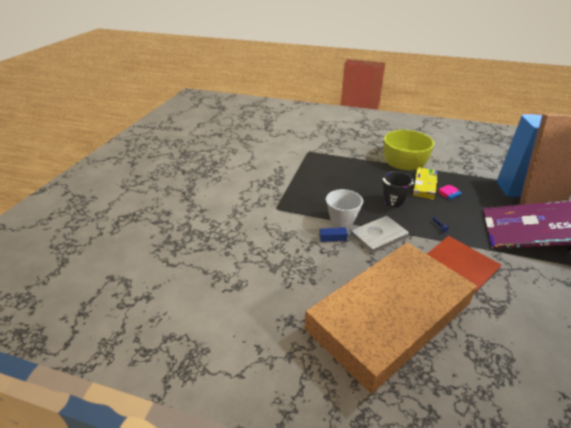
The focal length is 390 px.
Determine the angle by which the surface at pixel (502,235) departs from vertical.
About 73°
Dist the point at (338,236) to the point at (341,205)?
About 8.8 centimetres
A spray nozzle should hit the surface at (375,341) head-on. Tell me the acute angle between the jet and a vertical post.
About 0°
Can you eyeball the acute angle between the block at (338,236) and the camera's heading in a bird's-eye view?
About 86°
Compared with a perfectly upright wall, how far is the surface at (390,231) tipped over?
About 90°
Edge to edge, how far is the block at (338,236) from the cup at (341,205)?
About 1.6 centimetres
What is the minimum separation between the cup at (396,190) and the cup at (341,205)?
About 6.3 centimetres
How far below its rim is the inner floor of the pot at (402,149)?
About 4.5 centimetres
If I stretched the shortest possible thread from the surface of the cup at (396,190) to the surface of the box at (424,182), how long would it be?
About 2.7 centimetres
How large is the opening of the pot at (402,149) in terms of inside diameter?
About 10.5 centimetres
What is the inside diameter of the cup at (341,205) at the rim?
About 6.3 centimetres
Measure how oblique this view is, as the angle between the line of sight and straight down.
About 53°
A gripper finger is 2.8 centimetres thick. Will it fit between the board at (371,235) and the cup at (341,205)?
No
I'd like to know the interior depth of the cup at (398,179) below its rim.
About 5.0 centimetres
